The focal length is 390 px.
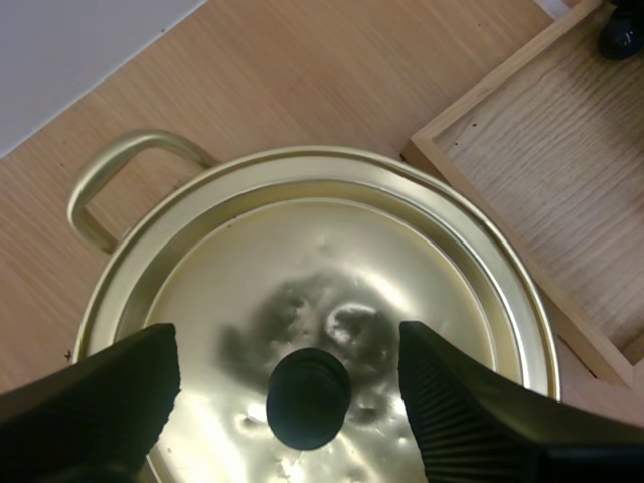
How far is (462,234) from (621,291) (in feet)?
0.41

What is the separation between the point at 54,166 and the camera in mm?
225

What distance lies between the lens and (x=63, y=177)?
22.4 cm

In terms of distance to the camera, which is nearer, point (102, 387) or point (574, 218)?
point (102, 387)

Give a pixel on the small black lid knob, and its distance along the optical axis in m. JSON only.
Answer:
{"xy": [309, 397], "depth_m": 0.112}

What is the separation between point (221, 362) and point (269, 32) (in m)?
0.19

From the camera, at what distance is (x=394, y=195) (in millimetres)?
145

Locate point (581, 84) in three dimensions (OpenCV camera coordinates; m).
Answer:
(0.141, -0.087, 0.216)

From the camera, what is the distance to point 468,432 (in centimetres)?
7.0

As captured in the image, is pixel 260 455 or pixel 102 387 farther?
pixel 260 455

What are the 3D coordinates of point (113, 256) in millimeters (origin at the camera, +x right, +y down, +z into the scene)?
(-78, 6, 141)

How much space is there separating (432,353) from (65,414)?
0.07m

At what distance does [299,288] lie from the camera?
14.1 centimetres

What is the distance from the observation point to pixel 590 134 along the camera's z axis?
0.698ft

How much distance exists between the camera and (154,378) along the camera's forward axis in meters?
0.10

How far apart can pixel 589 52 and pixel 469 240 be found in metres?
0.16

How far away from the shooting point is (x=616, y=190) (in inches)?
8.23

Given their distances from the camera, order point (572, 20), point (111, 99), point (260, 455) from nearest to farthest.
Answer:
point (260, 455) < point (572, 20) < point (111, 99)
